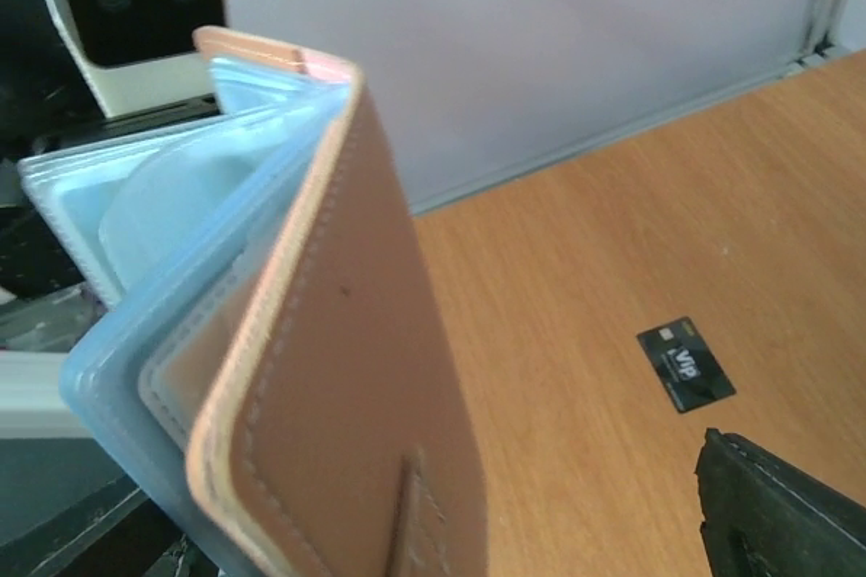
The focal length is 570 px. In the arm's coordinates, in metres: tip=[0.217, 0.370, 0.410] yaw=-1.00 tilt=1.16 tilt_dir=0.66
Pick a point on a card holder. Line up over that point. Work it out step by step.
Card holder: pixel (269, 381)
Spot straight below the gripper: below the picture
Offset right in the picture ≈ -0.014 m
Offset up in the picture ≈ -0.004 m
Picture right, in the arm's axes = (cos(yaw), sin(yaw)) = (cos(-1.00), sin(-1.00)) = (0.540, -0.841)
Picture up, in the arm's axes = (-sin(yaw), cos(yaw)) = (0.841, 0.540)
Move = offset right × picture right + offset up × picture up = -0.014 × (0.540, -0.841) + (-0.004) × (0.841, 0.540) = (-0.011, 0.010) m
New position = tip + move = (0.217, 0.370) + (-0.011, 0.010) = (0.206, 0.380) m
Distance to move = √((-0.011)² + 0.010²) = 0.015 m
Lined up to begin with (within 0.02 m)? 0.015 < 0.02, so yes
